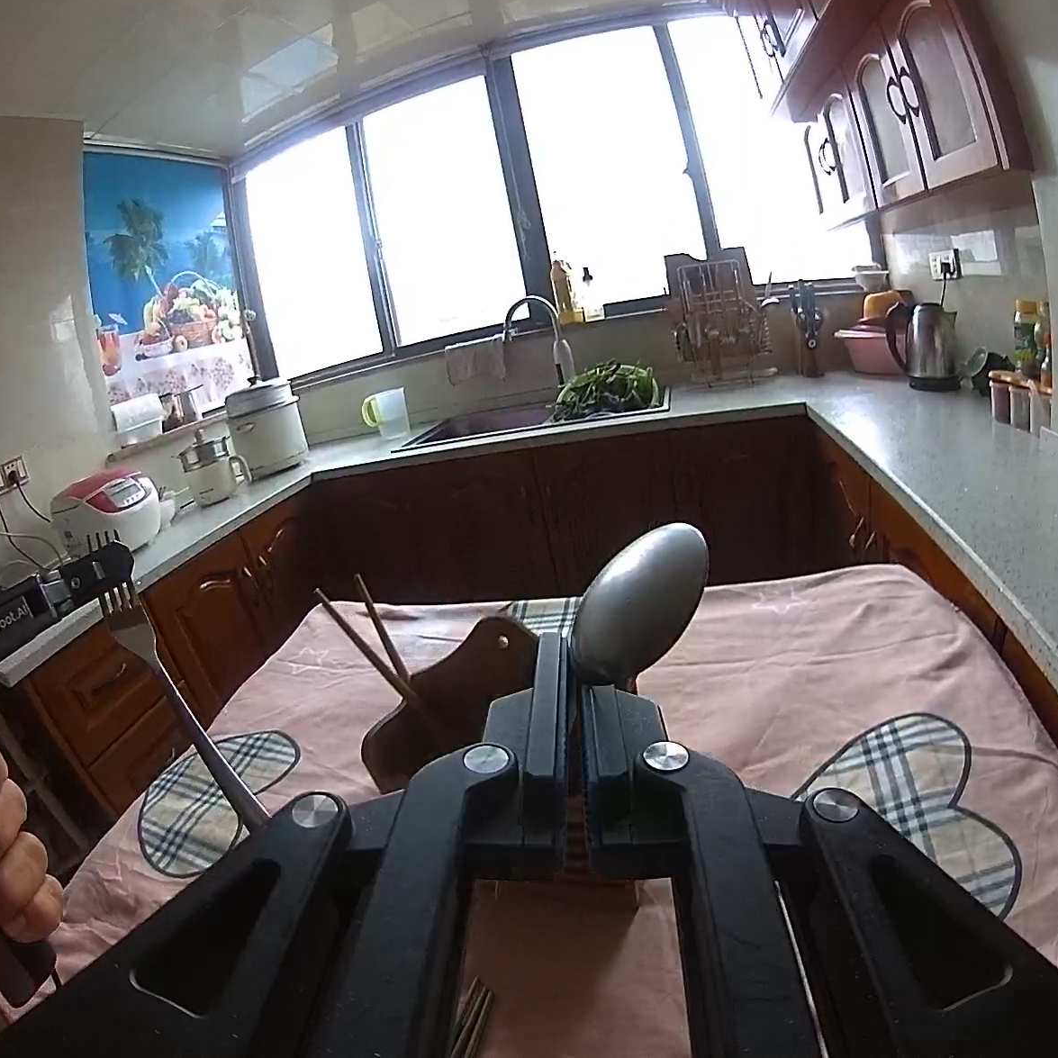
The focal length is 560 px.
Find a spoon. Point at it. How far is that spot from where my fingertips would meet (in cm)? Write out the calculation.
Where the fingertips would meet: pixel (569, 658), depth ≈ 12.9 cm
Spoon: pixel (640, 601), depth ≈ 10.8 cm
Forward = object depth − fingertip depth = 10.8 − 12.9 = -2.1 cm
Right of the fingertips ≈ 1.4 cm
Down from the fingertips ≈ -1.8 cm
Straight-line distance = √(forward² + right² + down²) = √((-2.1)² + 1.4² + (-1.8)²) = 3.1 cm
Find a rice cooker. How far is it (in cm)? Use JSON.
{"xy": [265, 421], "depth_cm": 161.9}
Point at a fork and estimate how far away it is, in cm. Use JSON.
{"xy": [130, 625], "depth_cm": 19.6}
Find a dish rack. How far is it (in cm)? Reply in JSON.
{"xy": [720, 324], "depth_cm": 157.7}
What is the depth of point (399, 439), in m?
1.762
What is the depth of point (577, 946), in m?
0.255
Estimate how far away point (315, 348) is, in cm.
226.6
